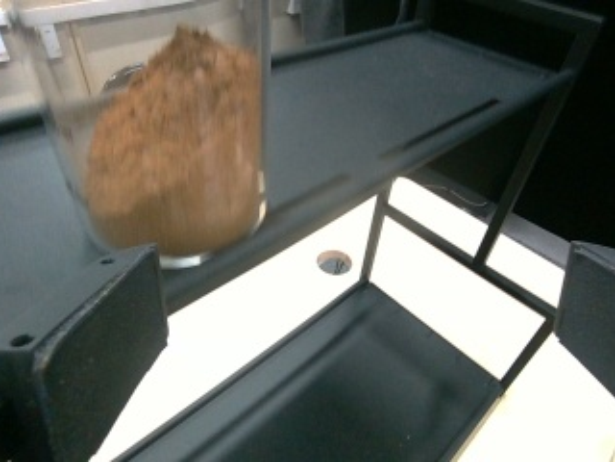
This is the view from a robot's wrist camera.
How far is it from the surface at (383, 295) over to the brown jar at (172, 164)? 38.6 centimeters
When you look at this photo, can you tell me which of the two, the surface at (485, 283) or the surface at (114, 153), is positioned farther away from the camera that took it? The surface at (485, 283)
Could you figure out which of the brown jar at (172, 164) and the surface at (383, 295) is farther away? The surface at (383, 295)
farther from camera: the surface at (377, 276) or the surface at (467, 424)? The surface at (377, 276)
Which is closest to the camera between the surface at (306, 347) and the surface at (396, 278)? The surface at (306, 347)
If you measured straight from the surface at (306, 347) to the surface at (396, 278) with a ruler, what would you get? 15.2 centimeters
